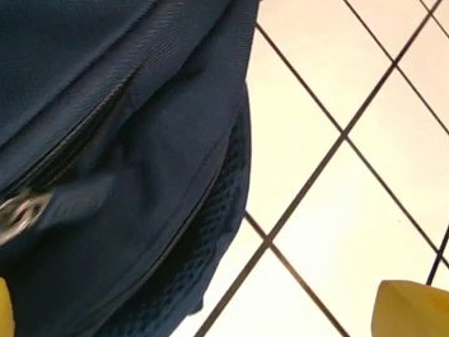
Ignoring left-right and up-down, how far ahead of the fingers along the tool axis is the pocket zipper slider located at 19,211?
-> 0.015 m
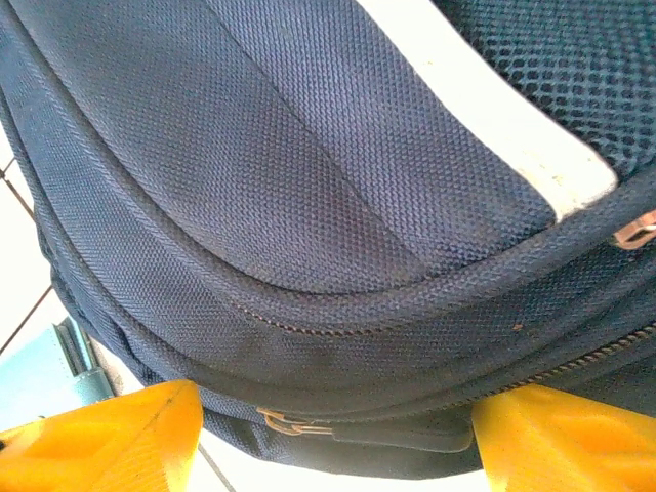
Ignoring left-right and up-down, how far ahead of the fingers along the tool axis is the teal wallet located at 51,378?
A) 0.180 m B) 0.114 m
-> B
